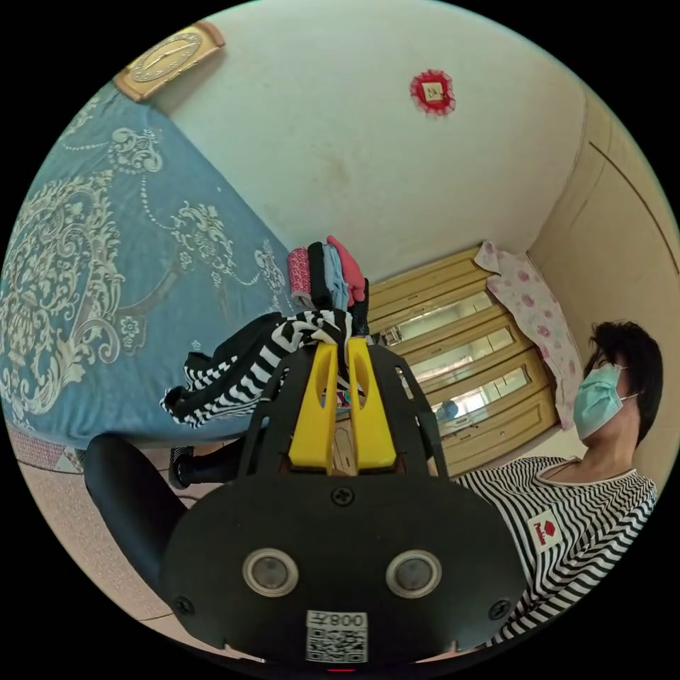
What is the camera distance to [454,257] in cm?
142.5

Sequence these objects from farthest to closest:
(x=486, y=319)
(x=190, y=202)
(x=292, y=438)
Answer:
(x=486, y=319) > (x=190, y=202) > (x=292, y=438)

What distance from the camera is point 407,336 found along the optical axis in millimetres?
1471

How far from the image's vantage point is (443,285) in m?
1.420

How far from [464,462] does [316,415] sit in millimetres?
1623

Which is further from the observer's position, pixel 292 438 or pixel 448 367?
pixel 448 367

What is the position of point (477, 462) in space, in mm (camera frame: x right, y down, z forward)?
(993, 849, 1127)

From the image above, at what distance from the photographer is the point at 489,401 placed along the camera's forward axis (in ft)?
3.930

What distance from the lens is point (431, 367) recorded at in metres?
1.379

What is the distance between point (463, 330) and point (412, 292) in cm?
49.4

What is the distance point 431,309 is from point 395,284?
1.162 feet

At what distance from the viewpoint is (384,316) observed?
60.15 inches

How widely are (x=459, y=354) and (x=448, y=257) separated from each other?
0.815 m

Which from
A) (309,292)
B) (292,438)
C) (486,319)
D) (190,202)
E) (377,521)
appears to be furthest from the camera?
(486,319)

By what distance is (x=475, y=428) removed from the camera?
46.61 inches

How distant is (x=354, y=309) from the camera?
1.144 meters

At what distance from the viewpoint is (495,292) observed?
1239mm

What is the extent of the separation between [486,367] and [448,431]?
534mm

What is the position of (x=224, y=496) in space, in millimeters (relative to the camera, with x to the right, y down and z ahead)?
(-35, 44, 43)

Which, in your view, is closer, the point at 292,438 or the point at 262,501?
the point at 262,501

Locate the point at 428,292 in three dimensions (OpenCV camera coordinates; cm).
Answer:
(67.3, -42.4, 144.8)

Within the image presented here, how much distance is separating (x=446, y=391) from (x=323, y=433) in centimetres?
146.5

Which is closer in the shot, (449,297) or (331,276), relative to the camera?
(331,276)
